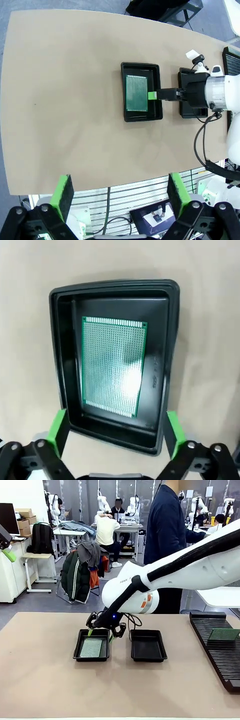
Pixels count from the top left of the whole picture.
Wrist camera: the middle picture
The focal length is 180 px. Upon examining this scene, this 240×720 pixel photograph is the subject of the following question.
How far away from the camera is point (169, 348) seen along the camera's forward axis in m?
0.153

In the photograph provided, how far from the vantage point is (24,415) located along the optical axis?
0.330m

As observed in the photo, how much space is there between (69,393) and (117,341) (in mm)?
96

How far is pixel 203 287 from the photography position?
0.153 meters

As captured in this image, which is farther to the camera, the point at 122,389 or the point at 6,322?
the point at 6,322

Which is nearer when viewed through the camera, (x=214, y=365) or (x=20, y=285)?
(x=214, y=365)

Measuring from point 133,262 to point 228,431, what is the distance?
225 millimetres

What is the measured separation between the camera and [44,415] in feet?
0.981

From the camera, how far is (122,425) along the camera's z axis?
233mm

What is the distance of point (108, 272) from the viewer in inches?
7.26

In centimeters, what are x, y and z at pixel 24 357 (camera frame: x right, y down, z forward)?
(-16.1, -0.5, 27.6)

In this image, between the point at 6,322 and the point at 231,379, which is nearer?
the point at 231,379

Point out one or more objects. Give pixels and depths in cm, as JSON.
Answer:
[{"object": "board", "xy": [113, 363], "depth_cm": 21.4}]

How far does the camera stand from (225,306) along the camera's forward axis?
0.149 metres

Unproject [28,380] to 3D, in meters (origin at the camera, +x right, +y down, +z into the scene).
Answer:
(-0.162, 0.037, 0.290)

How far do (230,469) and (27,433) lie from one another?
40.5 centimetres

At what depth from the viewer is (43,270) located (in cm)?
21.6

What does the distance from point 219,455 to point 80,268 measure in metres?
0.226
